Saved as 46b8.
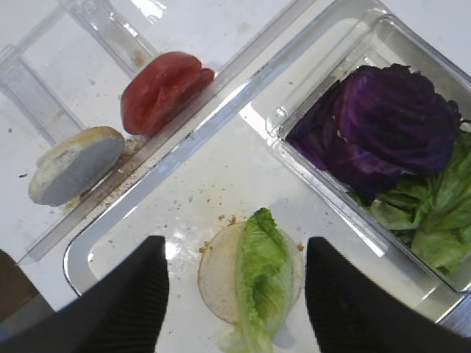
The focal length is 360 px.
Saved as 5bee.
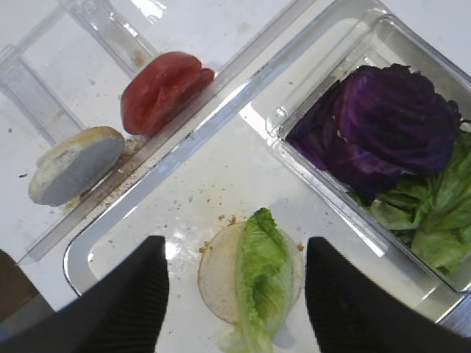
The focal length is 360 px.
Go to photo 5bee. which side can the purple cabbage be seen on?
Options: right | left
right
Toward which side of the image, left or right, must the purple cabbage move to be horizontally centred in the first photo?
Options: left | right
left
